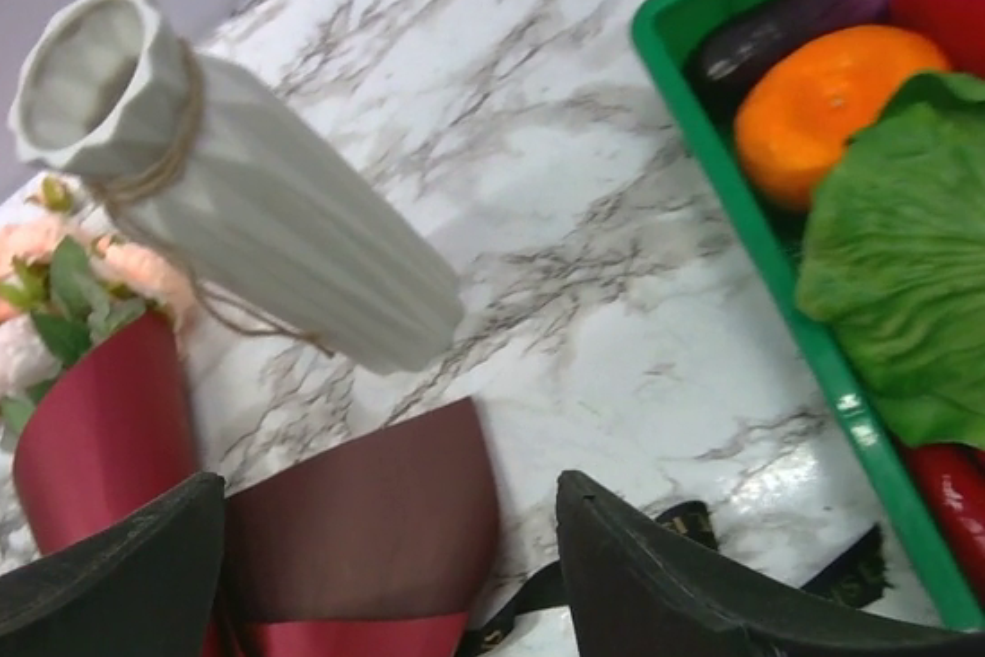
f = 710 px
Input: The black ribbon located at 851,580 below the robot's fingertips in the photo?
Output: Yes.
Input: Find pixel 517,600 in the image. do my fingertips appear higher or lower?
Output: Higher.
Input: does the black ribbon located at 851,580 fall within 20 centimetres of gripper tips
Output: No.
